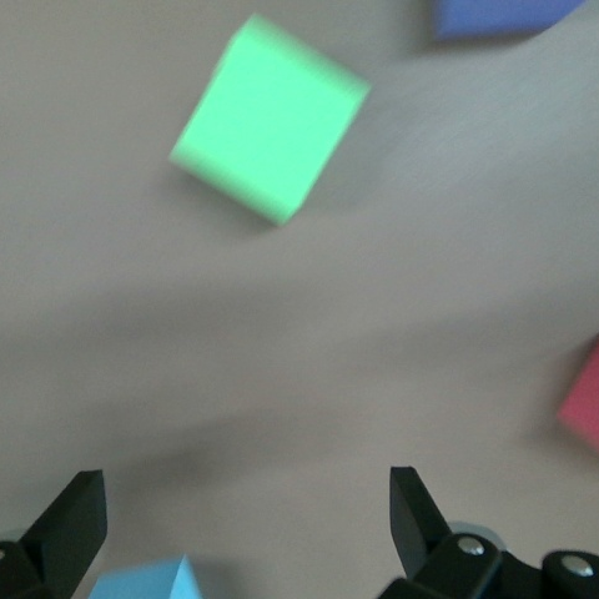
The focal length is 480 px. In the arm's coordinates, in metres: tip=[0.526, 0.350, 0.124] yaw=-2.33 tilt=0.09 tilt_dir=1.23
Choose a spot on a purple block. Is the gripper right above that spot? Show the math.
Purple block: at (506, 19)
Spot straight below the gripper: (276, 369)
Error right in the picture ~ 0.119 m
Error up in the picture ~ 0.186 m
Picture right, in the arm's axes = (cos(yaw), sin(yaw)) = (cos(-2.33), sin(-2.33)) = (-0.688, -0.725)
Picture up, in the arm's axes = (-sin(yaw), cos(yaw)) = (0.725, -0.688)
Move = error right * picture right + error up * picture up = 0.119 * (-0.688, -0.725) + 0.186 * (0.725, -0.688) = (0.053, -0.214) m
New position = tip + move = (0.526, 0.350) + (0.053, -0.214) = (0.579, 0.136) m
Distance to move = sqrt(0.053**2 + (-0.214)**2) = 0.220 m
Lined up (within 0.02 m)? 0.220 >= 0.02, so no
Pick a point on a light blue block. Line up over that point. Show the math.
Light blue block: at (167, 579)
Spot straight below the gripper: (276, 369)
Error right in the picture ~ -0.069 m
Error up in the picture ~ -0.131 m
Picture right, in the arm's axes = (cos(yaw), sin(yaw)) = (cos(-2.33), sin(-2.33)) = (-0.688, -0.725)
Picture up, in the arm's axes = (-sin(yaw), cos(yaw)) = (0.725, -0.688)
Move = error right * picture right + error up * picture up = -0.069 * (-0.688, -0.725) + (-0.131) * (0.725, -0.688) = (-0.048, 0.140) m
New position = tip + move = (0.526, 0.350) + (-0.048, 0.140) = (0.478, 0.490) m
Distance to move = sqrt((-0.048)**2 + 0.140**2) = 0.148 m
Already lined up (within 0.02 m)? 0.148 >= 0.02, so no
